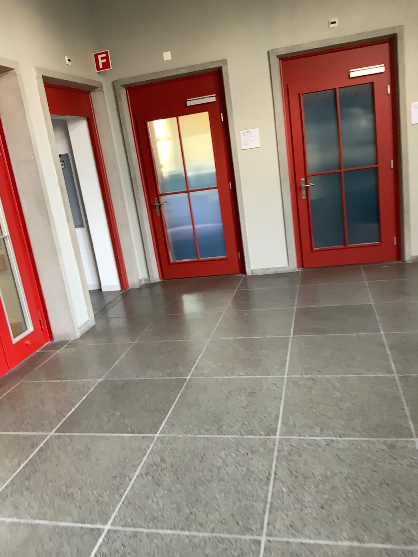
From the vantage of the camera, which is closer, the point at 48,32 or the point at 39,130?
the point at 39,130

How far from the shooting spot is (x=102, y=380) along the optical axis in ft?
11.3

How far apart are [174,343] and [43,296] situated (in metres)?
1.35

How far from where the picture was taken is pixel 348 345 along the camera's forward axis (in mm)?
3443

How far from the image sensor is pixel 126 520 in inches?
81.1

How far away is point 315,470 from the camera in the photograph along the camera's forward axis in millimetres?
2203

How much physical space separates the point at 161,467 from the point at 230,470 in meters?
0.36

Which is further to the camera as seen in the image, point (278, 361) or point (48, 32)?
point (48, 32)

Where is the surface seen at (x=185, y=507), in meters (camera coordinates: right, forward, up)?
(-0.11, 2.08, -1.03)

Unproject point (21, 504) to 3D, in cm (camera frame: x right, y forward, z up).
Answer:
(-91, 226, -111)

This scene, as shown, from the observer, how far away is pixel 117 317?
4801 millimetres

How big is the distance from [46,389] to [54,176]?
6.44 feet

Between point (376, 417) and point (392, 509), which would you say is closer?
point (392, 509)

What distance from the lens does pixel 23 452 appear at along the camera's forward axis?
268 centimetres

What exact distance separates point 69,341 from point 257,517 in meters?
2.82

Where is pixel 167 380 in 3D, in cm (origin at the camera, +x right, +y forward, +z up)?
(-30, 330, -74)

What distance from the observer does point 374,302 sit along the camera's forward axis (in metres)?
4.23

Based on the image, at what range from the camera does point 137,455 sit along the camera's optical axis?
2.50 metres

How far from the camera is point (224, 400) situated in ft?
9.63

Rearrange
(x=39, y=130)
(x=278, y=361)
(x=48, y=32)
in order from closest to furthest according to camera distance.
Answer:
(x=278, y=361), (x=39, y=130), (x=48, y=32)

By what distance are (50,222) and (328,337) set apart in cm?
262

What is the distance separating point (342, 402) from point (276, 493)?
83cm

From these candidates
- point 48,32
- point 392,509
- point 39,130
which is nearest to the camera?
point 392,509
